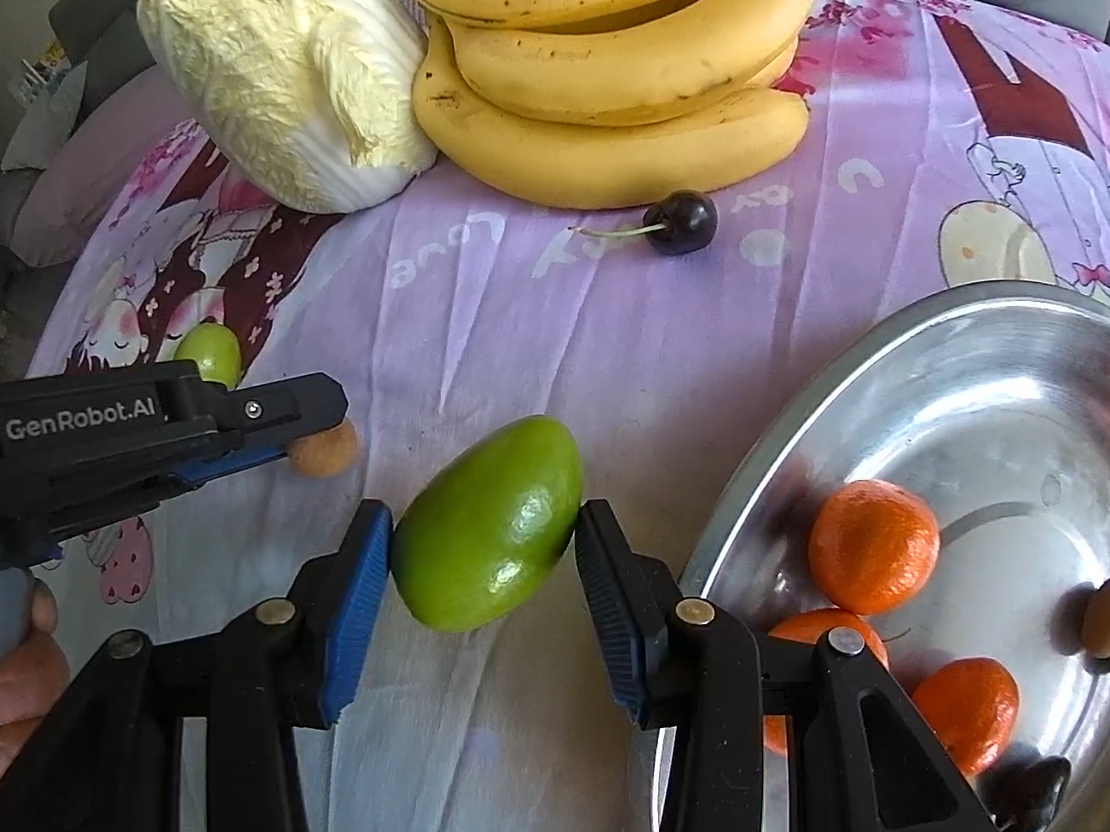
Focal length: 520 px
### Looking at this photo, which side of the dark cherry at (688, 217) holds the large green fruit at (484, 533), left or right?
left

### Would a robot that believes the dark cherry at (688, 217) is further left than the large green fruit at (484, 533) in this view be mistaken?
yes

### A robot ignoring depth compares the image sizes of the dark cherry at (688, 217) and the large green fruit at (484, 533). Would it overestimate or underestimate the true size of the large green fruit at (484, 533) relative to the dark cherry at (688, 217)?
overestimate

